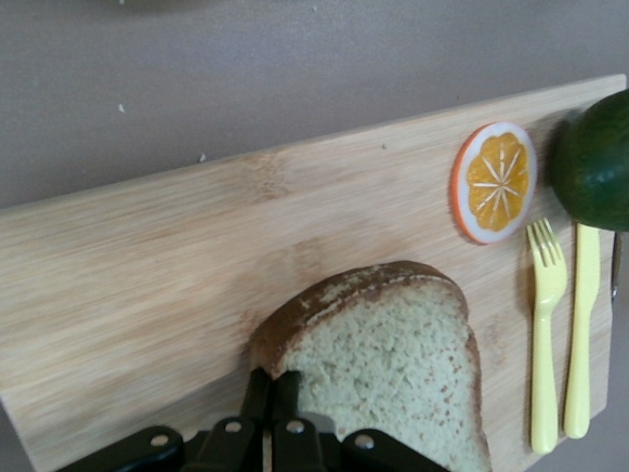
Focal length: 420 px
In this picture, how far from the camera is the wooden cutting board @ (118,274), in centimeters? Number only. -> 13.2
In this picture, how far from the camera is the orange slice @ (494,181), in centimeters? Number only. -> 20.1
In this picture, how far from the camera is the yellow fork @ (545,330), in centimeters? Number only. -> 24.2
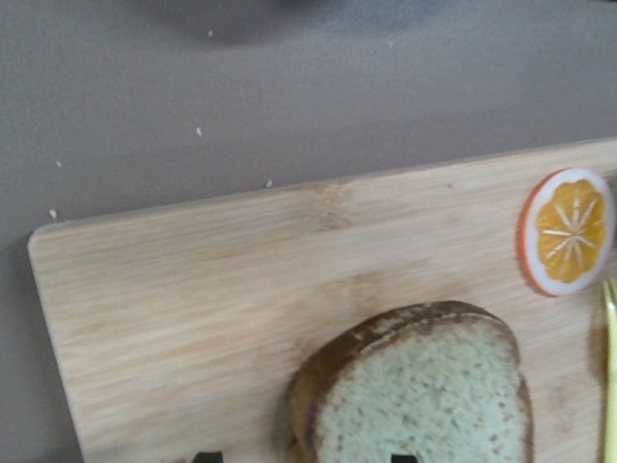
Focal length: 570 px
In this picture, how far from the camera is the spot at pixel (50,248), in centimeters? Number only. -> 17.7
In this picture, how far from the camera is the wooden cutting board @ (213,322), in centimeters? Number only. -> 19.6
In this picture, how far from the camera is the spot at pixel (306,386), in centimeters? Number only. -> 20.5
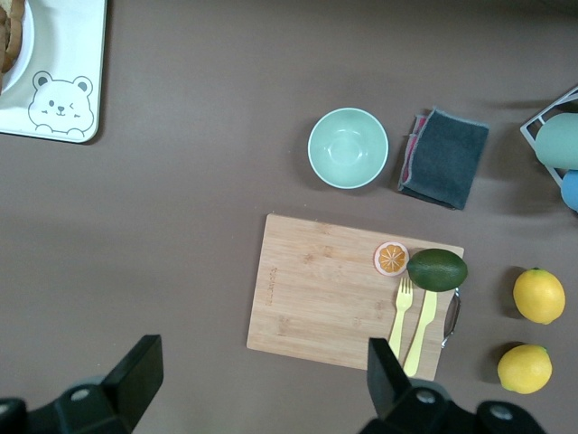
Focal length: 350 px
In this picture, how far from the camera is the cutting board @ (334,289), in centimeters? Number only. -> 58.4
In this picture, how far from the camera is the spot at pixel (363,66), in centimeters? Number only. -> 55.9
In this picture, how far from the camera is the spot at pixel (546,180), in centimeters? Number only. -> 56.1
